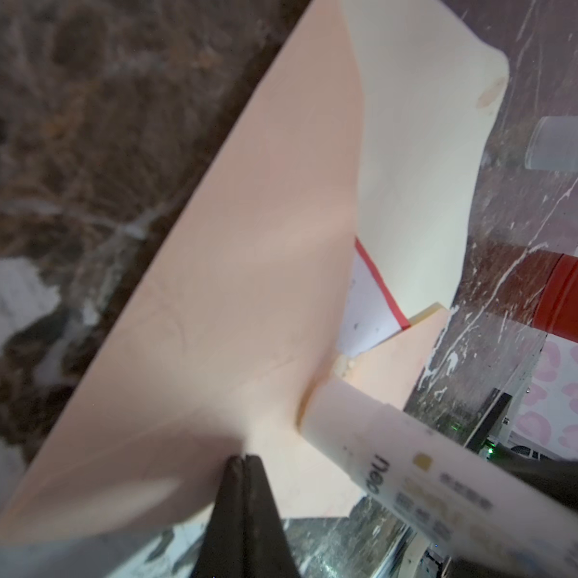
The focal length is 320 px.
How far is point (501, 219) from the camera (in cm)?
19.0
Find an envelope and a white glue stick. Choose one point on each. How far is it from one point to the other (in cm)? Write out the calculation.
Envelope: at (217, 348), depth ~ 7.5 cm
White glue stick: at (487, 518), depth ~ 7.4 cm
Offset across the image ~ 7.2 cm
Depth offset = 7.5 - 7.4 = 0.1 cm
Straight-line distance = sqrt(offset across the image**2 + depth offset**2) = sqrt(7.2**2 + 0.1**2) = 7.2 cm
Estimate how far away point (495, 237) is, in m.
0.194
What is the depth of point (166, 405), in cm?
7.1
